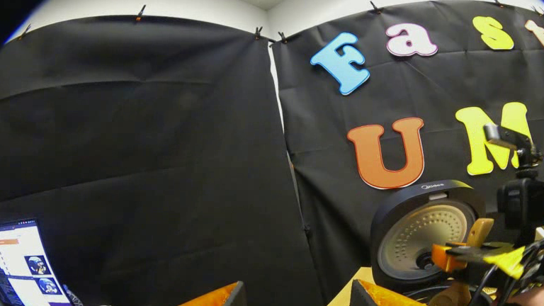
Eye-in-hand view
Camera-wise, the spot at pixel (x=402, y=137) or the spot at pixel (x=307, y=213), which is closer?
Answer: the spot at pixel (x=402, y=137)
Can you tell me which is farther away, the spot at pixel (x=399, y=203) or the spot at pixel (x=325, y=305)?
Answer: the spot at pixel (x=325, y=305)
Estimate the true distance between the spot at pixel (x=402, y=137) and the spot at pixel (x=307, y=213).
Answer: about 55.7 cm
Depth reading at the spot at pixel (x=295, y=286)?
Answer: about 84.0 cm
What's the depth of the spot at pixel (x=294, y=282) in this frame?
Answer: about 84.6 cm
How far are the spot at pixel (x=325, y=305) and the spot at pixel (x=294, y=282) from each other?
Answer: about 27.8 cm
